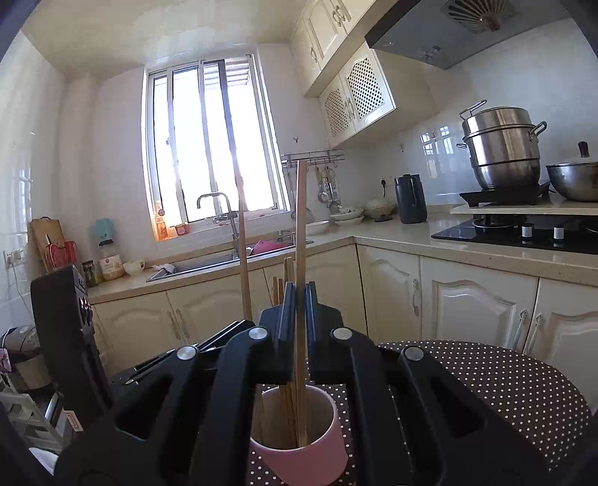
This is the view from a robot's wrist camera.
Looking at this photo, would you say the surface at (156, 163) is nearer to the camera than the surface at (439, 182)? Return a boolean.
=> False
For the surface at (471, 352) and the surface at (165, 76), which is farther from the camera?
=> The surface at (165, 76).
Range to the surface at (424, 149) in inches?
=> 43.9 in.
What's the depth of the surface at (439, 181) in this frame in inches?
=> 42.4 in.
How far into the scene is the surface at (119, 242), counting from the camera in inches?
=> 44.2 in.
